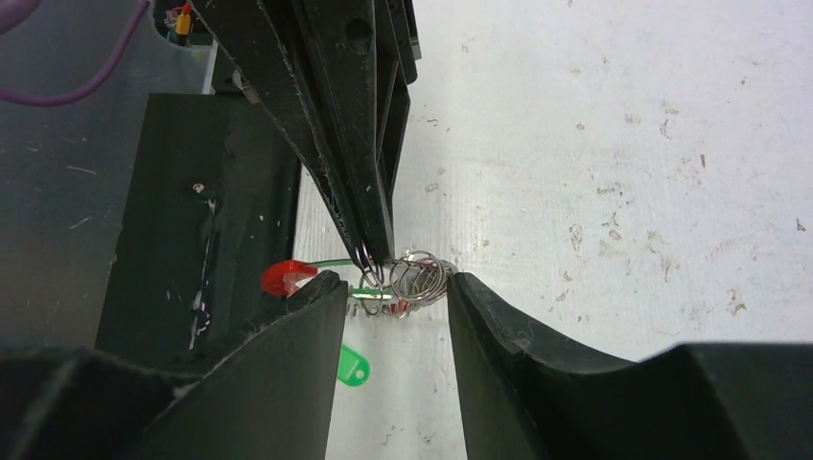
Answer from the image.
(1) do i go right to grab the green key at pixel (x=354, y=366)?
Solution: No.
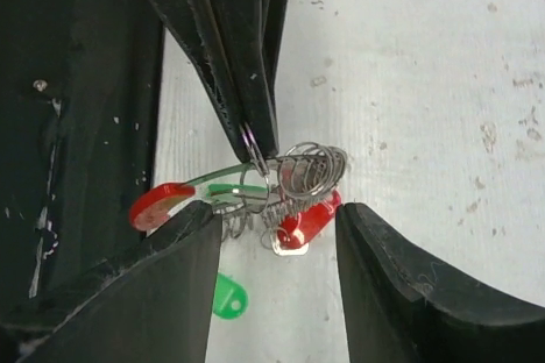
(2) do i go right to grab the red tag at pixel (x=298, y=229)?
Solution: Yes.
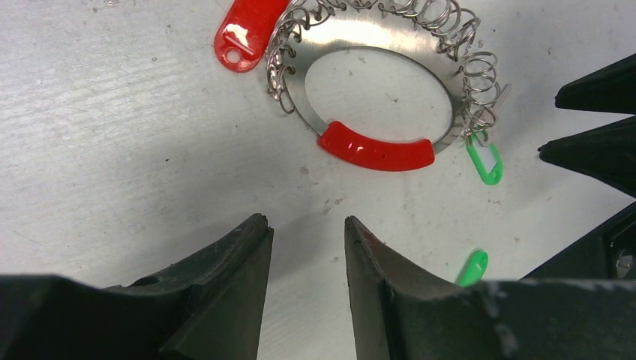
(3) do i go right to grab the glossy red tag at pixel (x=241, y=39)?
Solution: No.
